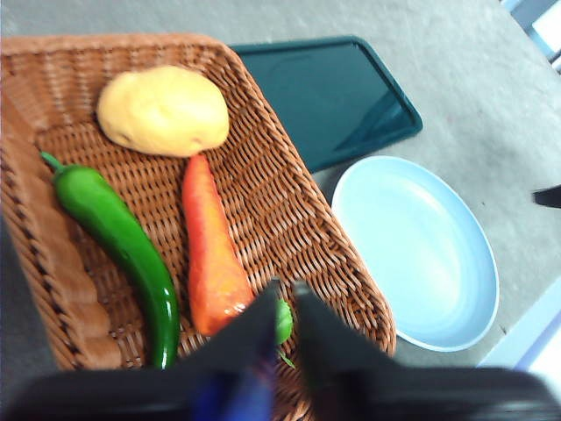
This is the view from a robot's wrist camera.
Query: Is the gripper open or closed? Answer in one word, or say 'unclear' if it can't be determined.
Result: Unclear
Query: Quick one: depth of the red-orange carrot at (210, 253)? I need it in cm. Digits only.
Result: 26.8
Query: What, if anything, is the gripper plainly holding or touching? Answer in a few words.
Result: Can't tell; its tips are blurred
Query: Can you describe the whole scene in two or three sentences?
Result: A brown wicker basket holding a yellow potato, a carrot, a long green pepper and another partly hidden green item sits on a grey surface. Beside it are a light-blue oval plate and a dark green tray. A blurry dark shape covers the bottom of the view.
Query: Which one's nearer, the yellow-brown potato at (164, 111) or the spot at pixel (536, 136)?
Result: yellow-brown potato at (164, 111)
